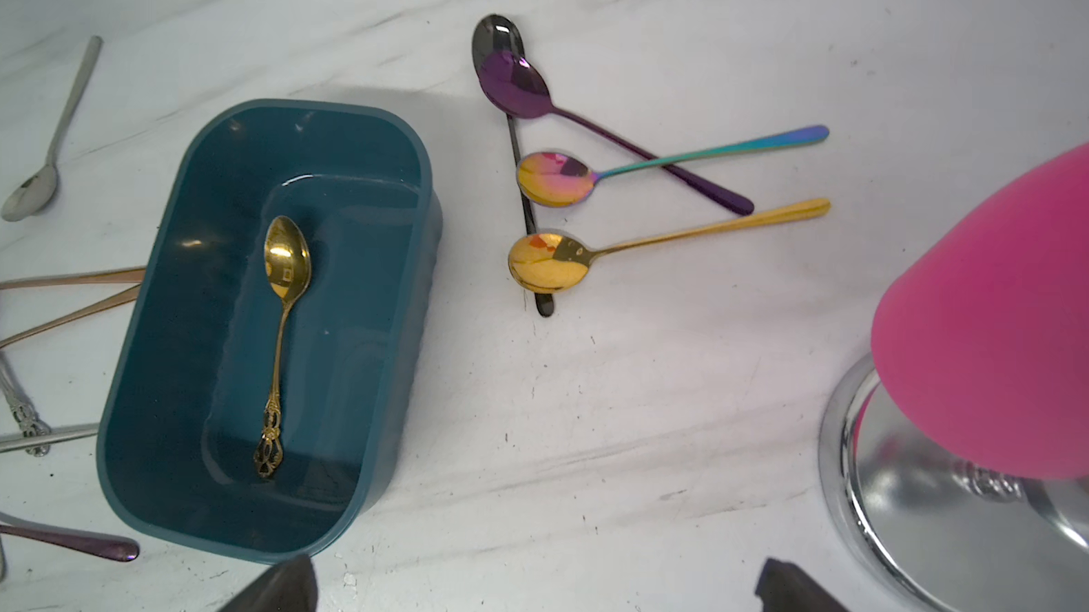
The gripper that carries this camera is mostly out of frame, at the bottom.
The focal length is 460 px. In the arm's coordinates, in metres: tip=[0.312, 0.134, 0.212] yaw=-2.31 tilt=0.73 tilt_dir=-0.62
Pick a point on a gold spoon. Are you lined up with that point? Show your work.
Gold spoon: at (550, 259)
Going straight down, the gripper lands at: (569, 500)
Offset right in the image ≈ -0.009 m
Offset up in the image ≈ 0.136 m
Image right, in the arm's axes = (cos(yaw), sin(yaw)) = (cos(-2.31), sin(-2.31)) = (-0.674, -0.739)
Image up, in the arm's axes = (-sin(yaw), cos(yaw)) = (0.739, -0.674)
Move = offset right × image right + offset up × image up = -0.009 × (-0.674, -0.739) + 0.136 × (0.739, -0.674) = (0.107, -0.085) m
New position = tip + move = (0.312, 0.134) + (0.107, -0.085) = (0.419, 0.049) m
Distance to move = √(0.107² + (-0.085)²) = 0.137 m
Lined up (within 0.02 m)? 0.137 ≥ 0.02, so no
